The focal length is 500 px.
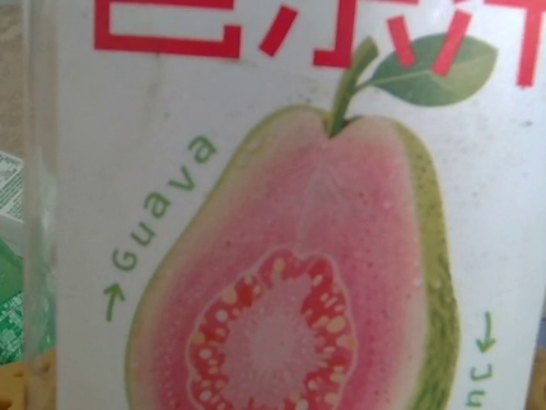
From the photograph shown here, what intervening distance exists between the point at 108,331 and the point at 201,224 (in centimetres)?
1.5

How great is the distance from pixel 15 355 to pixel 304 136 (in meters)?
0.26

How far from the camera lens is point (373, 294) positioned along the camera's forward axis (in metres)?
0.05

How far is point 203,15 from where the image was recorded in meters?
0.05

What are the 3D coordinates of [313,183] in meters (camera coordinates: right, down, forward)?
(0.004, -0.002, 0.051)

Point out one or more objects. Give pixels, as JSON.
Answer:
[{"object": "clear plastic bottle", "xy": [309, 197]}]

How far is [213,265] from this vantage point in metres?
0.05

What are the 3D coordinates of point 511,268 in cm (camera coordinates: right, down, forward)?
(2.5, 0.7, 5.3)

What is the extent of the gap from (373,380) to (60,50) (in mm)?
47

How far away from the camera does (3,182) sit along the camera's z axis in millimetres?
341

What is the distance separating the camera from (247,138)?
0.05m

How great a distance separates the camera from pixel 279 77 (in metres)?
0.05

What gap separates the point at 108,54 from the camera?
0.05 meters

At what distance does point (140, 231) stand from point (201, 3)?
2.4 cm

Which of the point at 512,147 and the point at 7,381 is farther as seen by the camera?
the point at 7,381

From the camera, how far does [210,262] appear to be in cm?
5.2
